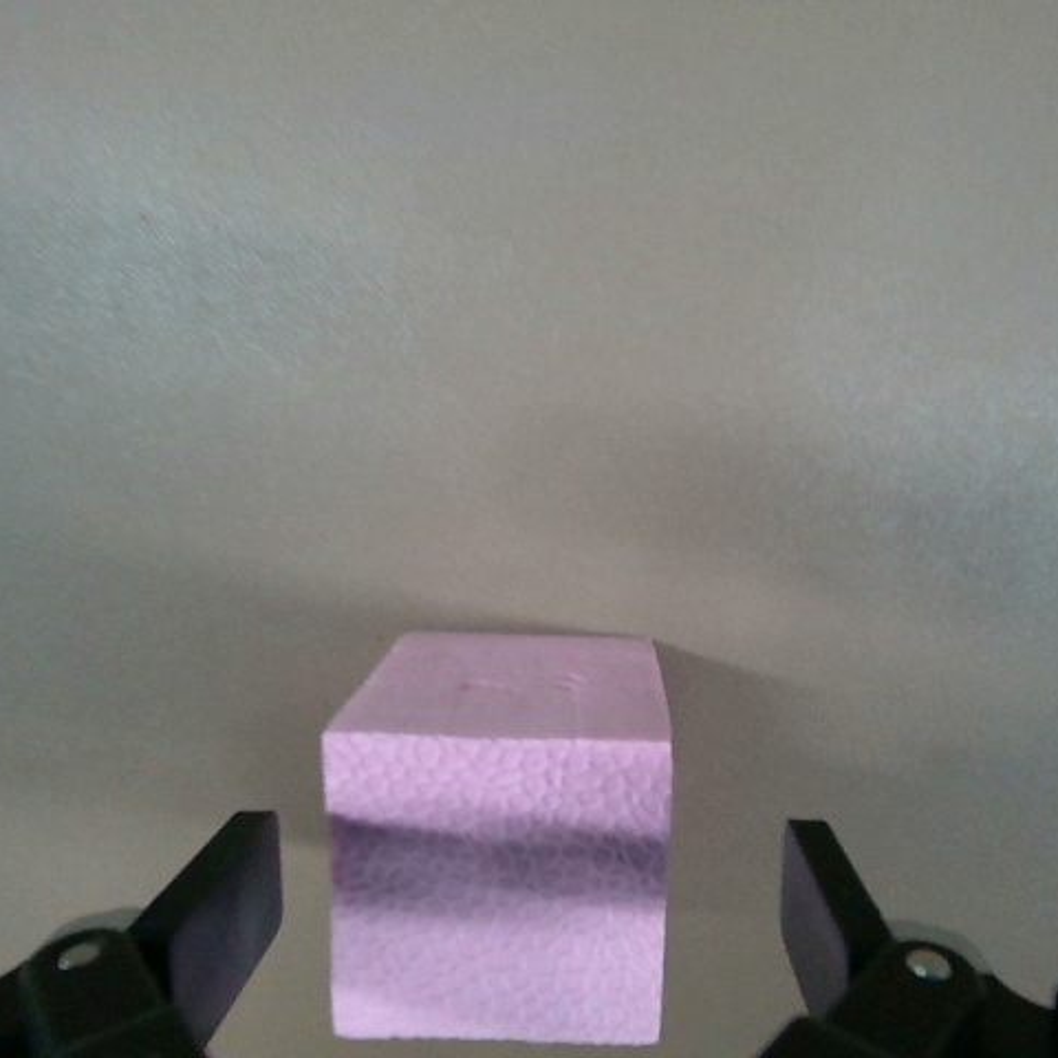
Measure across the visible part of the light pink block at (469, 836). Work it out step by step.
True span ≈ 5.8 cm
Edges: (329, 834), (669, 841)
Span in pixels = √((669 − 329)² + (841 − 834)²) = 340 px
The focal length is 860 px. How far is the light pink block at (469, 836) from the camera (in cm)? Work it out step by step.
Distance = focal length × true span / span in pixels = 860 × 5.8 / 340 = 14.7 cm
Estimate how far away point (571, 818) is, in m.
0.146
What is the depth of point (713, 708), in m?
0.208
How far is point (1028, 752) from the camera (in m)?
0.210
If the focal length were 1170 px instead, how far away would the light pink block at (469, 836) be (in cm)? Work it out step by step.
Distance = focal length × true span / span in pixels = 1170 × 5.8 / 340 = 20.0 cm
